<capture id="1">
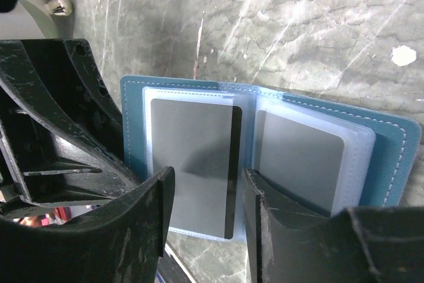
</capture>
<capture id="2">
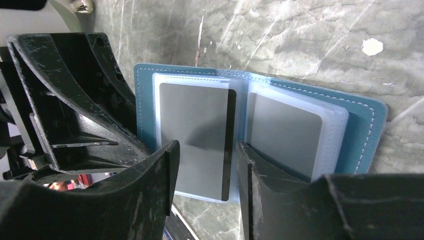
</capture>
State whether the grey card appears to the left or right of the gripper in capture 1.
right
